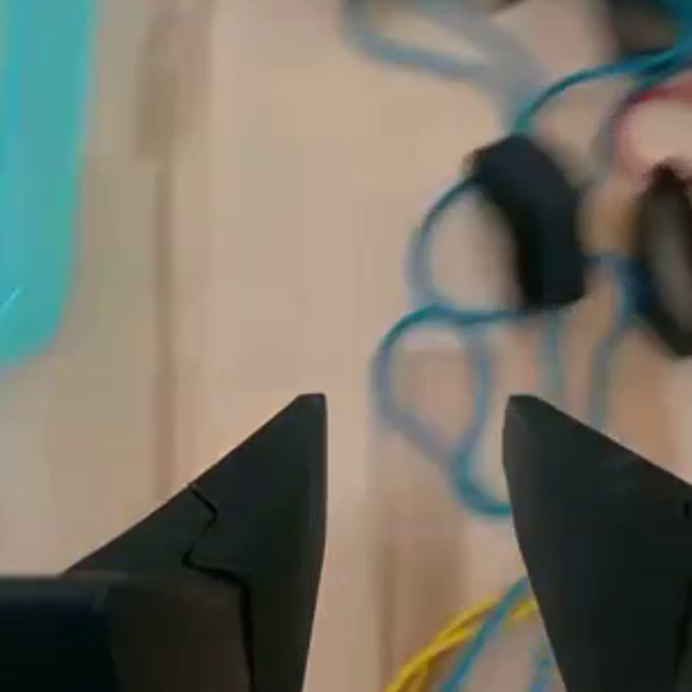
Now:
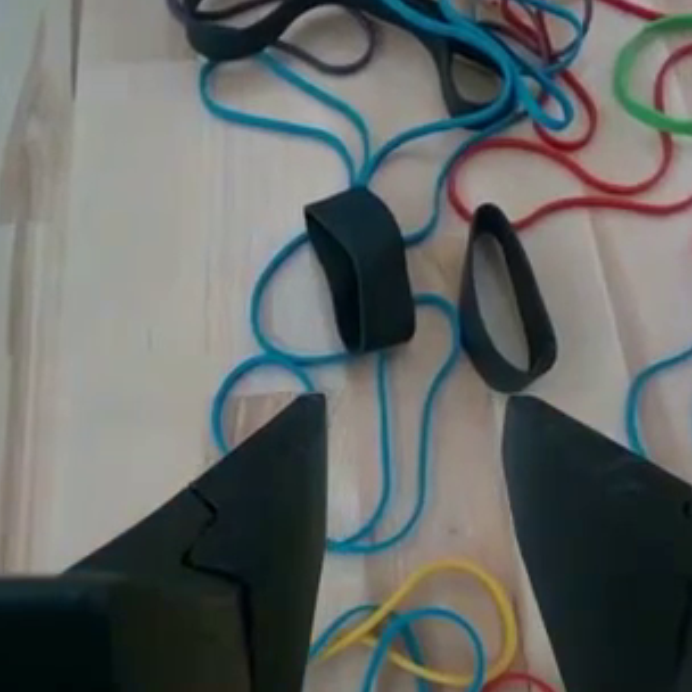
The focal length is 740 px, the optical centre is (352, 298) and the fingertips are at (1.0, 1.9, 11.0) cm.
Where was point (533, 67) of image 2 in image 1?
out of view
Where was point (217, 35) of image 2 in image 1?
out of view
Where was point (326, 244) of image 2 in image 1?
[497, 195]
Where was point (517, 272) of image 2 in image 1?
out of view
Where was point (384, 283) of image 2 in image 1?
[551, 239]
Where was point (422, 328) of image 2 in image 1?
[593, 289]
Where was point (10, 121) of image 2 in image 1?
[142, 48]
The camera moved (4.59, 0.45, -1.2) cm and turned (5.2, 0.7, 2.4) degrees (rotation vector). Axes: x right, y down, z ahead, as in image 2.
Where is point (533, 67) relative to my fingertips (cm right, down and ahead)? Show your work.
Same point in image 1: out of view, so can't triangulate
Depth ≈ 26.4 cm
Right of the camera = (x - centre x) × depth / focal length = (533 - 352) × 26.4 / 740 = 6.5 cm
Down from the camera = (y - centre y) × depth / focal length = (67 - 298) × 26.4 / 740 = -8.2 cm
Offset = (right, down, depth) - fingertips = (6.5, -8.2, 26.4) - (1.0, 1.9, 11.0) = (5.5, -10.1, 15.4) cm
Would closing now pinch that exact spot? no
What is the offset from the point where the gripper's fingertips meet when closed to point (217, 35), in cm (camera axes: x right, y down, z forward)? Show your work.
Same point in image 1: out of view, so can't triangulate
Depth ≈ 25.6 cm
Right of the camera = (x - centre x) × depth / focal length = (217 - 352) × 25.6 / 740 = -4.7 cm
Down from the camera = (y - centre y) × depth / focal length = (35 - 298) × 25.6 / 740 = -9.1 cm
Offset = (right, down, depth) - fingertips = (-4.7, -9.1, 25.6) - (1.0, 1.9, 11.0) = (-5.7, -11.0, 14.6) cm
Would closing now pinch that exact spot? no
